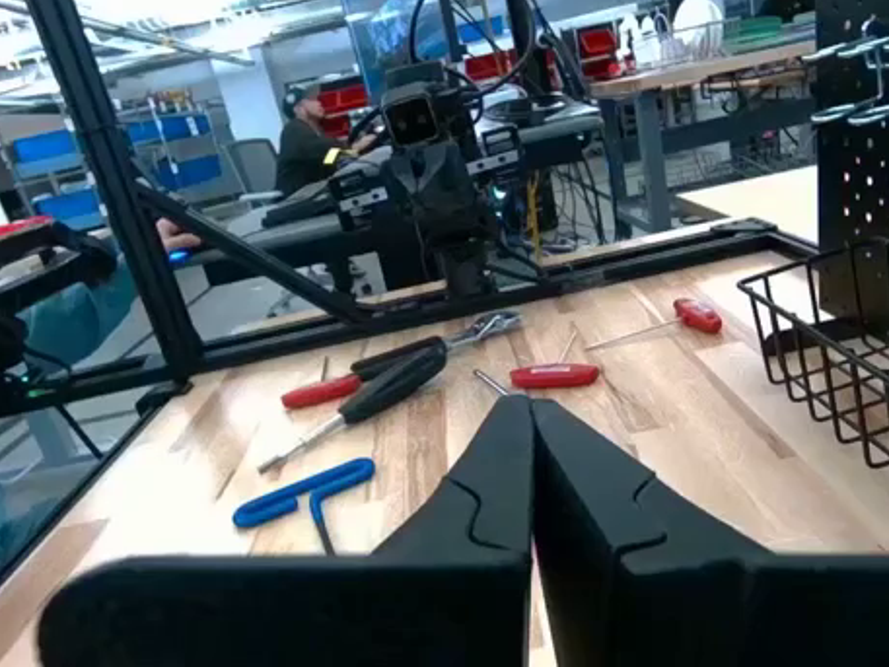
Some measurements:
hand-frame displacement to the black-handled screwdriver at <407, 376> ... Left: 6.8 cm; down: 18.3 cm; forward: 40.2 cm
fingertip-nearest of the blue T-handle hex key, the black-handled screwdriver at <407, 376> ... The blue T-handle hex key
